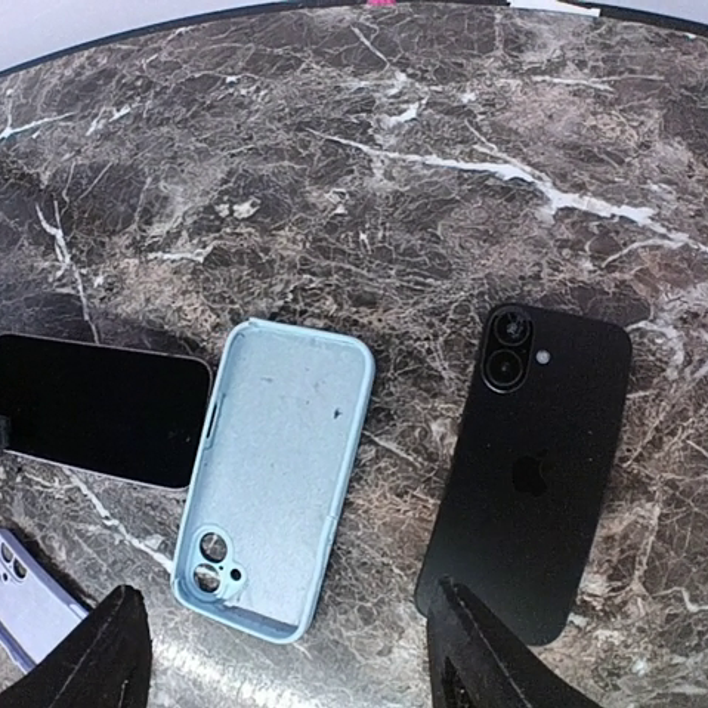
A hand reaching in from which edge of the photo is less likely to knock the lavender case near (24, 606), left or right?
right
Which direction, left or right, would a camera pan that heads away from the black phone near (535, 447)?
left
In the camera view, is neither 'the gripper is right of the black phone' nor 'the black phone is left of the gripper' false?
no
